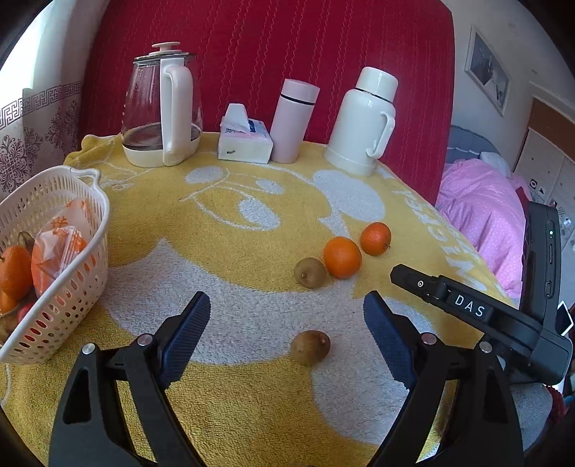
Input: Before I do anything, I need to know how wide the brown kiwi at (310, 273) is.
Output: 3.0 centimetres wide.
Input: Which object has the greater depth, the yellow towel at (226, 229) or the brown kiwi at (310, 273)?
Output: I think the yellow towel.
